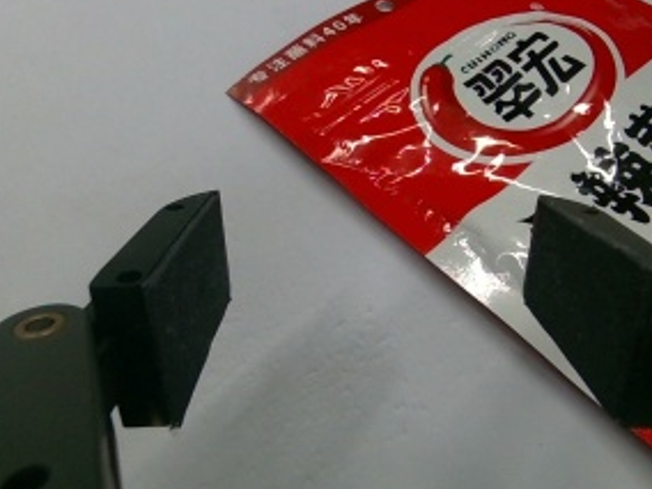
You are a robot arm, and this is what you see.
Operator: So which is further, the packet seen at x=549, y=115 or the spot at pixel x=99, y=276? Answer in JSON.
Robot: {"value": "packet seen at x=549, y=115"}
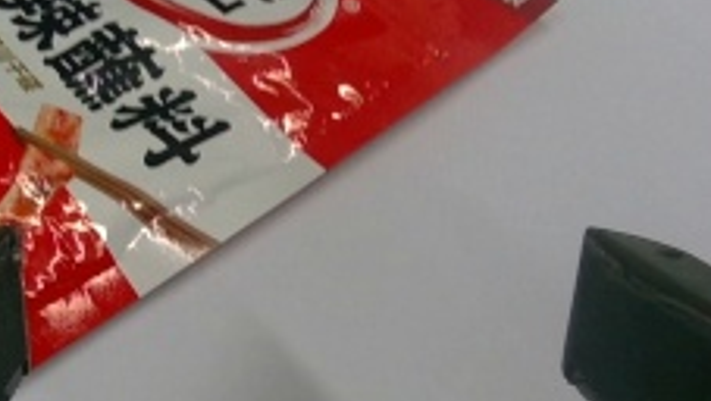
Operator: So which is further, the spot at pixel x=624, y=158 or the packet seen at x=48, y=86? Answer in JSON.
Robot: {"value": "spot at pixel x=624, y=158"}
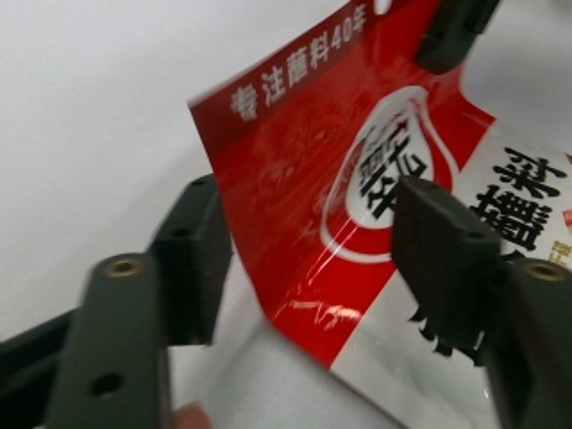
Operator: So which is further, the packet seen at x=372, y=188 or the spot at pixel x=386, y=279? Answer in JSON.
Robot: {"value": "packet seen at x=372, y=188"}
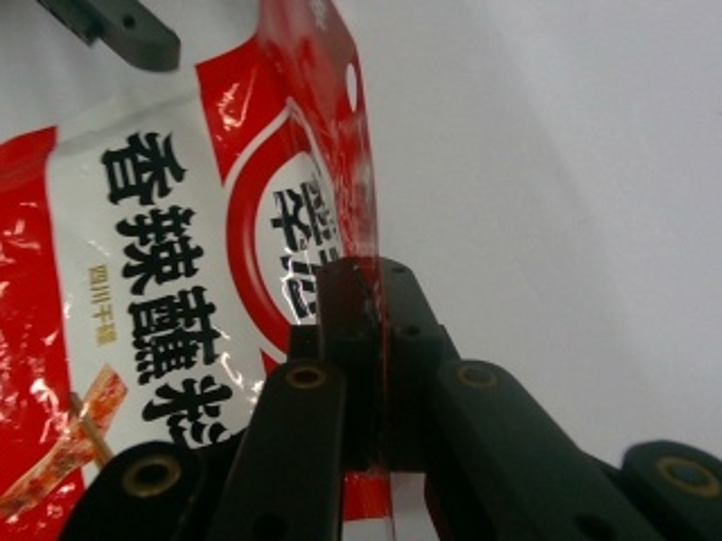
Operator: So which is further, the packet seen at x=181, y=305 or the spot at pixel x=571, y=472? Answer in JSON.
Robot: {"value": "packet seen at x=181, y=305"}
